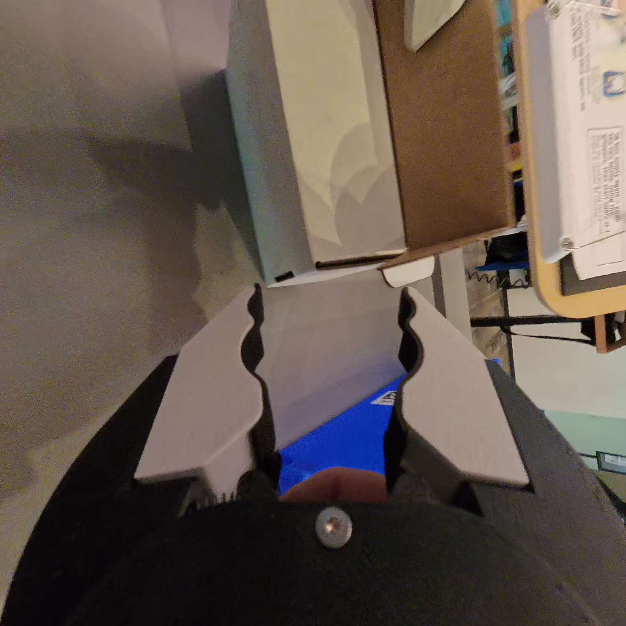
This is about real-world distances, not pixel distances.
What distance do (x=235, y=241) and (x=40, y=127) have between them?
0.105m

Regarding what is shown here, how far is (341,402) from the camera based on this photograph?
0.293 meters

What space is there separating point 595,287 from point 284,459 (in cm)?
33.5

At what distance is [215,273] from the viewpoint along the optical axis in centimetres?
20.6

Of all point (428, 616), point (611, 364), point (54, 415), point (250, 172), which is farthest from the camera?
point (611, 364)

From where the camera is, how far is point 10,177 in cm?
14.0

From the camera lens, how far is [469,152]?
0.120 metres

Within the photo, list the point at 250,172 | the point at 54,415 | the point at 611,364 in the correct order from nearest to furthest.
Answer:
1. the point at 54,415
2. the point at 250,172
3. the point at 611,364

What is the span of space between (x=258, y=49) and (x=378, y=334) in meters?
0.275

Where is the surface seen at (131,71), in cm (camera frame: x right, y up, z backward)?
(-9.9, 13.3, -17.7)

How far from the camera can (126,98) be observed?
174 mm

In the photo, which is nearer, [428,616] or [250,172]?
[428,616]

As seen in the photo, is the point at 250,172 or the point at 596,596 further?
the point at 250,172

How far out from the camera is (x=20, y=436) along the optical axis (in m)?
0.136

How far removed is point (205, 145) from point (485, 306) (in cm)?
379.1

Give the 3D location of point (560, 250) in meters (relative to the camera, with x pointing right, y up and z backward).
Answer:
(0.227, 0.056, -0.265)

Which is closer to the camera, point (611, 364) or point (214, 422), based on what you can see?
point (214, 422)

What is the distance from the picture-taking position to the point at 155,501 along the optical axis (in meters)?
0.058

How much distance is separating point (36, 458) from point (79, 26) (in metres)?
0.206

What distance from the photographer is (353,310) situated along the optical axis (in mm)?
316

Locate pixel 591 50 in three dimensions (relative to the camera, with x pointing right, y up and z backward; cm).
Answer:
(25.0, 23.5, -26.1)

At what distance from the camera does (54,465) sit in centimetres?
14.2

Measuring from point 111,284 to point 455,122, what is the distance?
17.8 cm
